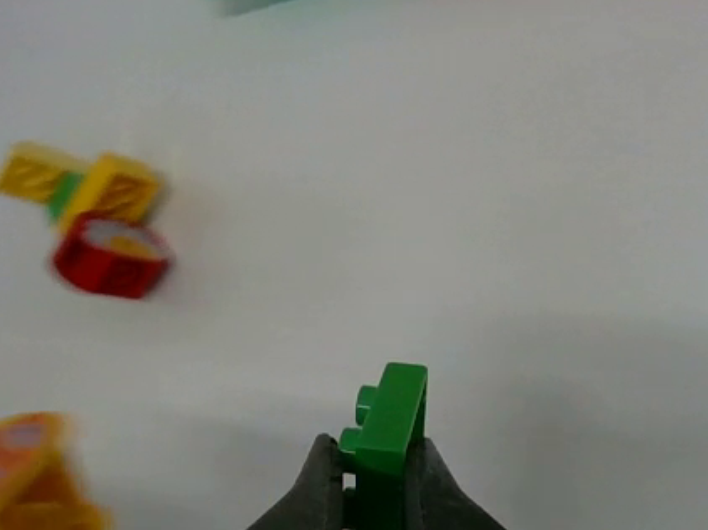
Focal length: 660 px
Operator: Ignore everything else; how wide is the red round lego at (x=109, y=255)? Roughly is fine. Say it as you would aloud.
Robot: Six centimetres.
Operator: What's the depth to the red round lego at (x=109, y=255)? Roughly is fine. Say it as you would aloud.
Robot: Thirty-seven centimetres.
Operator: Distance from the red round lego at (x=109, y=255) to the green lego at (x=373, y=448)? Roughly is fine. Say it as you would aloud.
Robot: Thirty centimetres.
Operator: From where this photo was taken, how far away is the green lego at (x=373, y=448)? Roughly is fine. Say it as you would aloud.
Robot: Thirteen centimetres.
